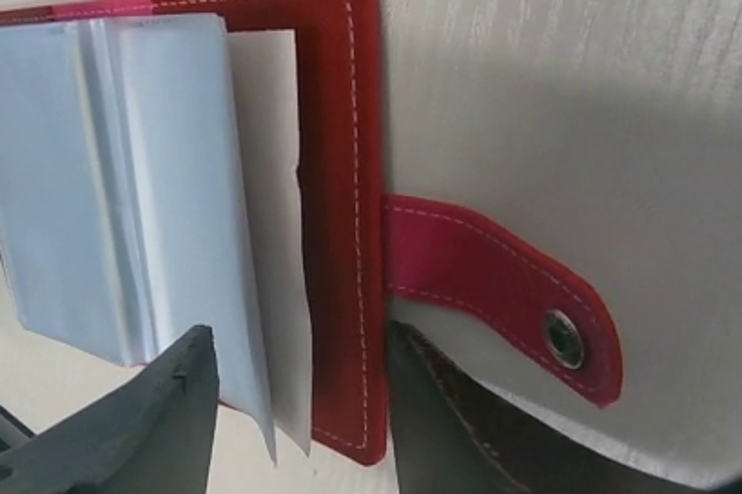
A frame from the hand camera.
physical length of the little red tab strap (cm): 4.9
